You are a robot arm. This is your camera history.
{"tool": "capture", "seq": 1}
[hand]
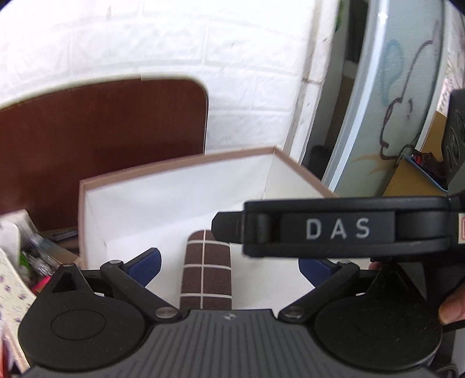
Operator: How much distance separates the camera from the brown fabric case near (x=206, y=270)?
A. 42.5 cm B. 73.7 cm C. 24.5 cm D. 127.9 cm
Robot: C. 24.5 cm
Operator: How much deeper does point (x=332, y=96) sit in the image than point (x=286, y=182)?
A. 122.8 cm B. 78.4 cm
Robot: A. 122.8 cm
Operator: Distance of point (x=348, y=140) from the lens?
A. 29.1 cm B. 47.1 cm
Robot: B. 47.1 cm
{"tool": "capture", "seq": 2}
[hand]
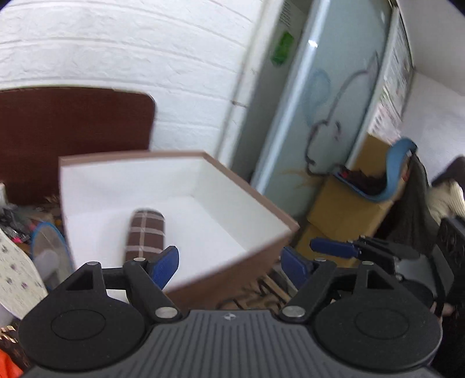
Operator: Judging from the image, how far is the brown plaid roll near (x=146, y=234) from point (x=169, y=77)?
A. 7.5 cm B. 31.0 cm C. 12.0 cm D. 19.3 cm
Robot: B. 31.0 cm
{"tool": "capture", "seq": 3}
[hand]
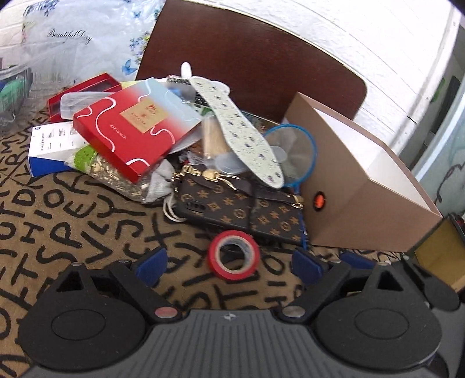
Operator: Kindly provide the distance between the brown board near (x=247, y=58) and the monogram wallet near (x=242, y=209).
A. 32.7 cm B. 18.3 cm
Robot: A. 32.7 cm
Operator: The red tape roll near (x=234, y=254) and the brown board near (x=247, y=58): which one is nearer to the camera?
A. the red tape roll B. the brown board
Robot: A. the red tape roll
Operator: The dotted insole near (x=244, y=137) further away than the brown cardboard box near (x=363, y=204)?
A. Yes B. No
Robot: A. Yes
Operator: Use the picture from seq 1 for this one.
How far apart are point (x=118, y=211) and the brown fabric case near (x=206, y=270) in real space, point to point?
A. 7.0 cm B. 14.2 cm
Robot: B. 14.2 cm
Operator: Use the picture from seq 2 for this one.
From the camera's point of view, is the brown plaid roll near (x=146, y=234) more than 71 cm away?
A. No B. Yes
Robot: A. No
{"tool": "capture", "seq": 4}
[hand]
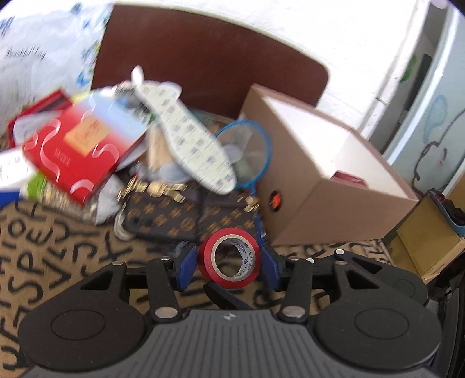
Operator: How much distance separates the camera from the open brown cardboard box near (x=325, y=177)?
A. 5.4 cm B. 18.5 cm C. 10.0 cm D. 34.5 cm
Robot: B. 18.5 cm
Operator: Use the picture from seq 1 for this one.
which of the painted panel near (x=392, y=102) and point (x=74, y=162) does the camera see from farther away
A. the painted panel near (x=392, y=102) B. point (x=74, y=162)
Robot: A. the painted panel near (x=392, y=102)
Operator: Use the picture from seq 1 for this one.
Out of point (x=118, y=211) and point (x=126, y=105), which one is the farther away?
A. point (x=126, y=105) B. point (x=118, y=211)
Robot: B. point (x=118, y=211)
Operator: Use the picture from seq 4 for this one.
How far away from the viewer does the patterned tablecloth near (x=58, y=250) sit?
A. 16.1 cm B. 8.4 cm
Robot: A. 16.1 cm
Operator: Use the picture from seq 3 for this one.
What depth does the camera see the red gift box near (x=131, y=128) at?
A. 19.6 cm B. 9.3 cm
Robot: A. 19.6 cm
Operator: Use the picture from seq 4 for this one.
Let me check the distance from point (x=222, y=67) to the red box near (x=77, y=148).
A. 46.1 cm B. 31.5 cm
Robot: B. 31.5 cm
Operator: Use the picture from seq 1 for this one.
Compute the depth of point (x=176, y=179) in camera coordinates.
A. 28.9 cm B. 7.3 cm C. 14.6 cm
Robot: A. 28.9 cm
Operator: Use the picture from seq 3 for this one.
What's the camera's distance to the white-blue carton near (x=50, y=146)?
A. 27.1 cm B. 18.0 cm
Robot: B. 18.0 cm
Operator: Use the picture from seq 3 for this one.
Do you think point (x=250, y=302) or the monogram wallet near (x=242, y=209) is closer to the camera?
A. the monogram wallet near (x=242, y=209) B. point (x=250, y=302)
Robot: B. point (x=250, y=302)
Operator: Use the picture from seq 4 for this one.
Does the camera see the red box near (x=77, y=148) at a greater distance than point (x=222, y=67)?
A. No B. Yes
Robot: A. No
